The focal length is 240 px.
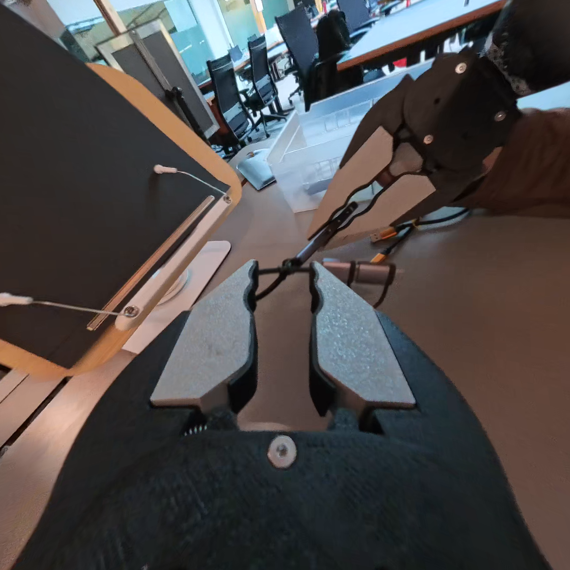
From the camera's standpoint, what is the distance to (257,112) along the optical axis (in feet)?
12.436

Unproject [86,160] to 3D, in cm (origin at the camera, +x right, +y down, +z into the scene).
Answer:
(-21.7, -13.6, 26.2)

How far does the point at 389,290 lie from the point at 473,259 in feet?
0.286

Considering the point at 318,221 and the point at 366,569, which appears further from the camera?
the point at 318,221

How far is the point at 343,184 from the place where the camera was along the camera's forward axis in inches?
7.71

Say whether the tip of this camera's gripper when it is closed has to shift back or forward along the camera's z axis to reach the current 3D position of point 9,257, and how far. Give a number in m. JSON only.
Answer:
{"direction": "forward", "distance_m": 0.053}

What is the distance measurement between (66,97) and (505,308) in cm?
49.6

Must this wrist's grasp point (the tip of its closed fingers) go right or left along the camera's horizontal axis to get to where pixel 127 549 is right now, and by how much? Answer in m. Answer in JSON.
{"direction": "left", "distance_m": 0.025}

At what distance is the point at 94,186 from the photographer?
0.848 ft

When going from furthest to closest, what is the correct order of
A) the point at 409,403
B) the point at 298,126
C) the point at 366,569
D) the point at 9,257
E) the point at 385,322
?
the point at 298,126
the point at 9,257
the point at 385,322
the point at 409,403
the point at 366,569

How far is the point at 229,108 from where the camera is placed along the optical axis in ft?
8.070

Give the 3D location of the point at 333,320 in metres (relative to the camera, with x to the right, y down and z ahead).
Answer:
(0.018, 0.013, 0.090)

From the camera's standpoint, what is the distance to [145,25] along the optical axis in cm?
67.3

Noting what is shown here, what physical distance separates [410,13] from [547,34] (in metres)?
2.333

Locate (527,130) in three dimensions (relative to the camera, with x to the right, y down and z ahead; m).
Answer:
(0.219, -0.139, 0.216)

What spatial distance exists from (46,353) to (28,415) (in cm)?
22.5

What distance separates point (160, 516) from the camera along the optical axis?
41mm

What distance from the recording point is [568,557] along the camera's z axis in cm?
11.9

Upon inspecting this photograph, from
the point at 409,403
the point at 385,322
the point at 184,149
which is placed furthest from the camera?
the point at 184,149

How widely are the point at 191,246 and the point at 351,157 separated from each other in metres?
0.196

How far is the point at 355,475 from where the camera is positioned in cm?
4.6

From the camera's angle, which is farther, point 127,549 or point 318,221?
point 318,221

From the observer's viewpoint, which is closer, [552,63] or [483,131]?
[552,63]

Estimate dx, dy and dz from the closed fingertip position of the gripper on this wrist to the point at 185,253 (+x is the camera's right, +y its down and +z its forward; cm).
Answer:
(-11.5, -2.1, 12.3)

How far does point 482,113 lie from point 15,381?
2.195ft

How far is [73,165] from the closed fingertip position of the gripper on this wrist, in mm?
270

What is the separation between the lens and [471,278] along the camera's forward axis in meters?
0.230
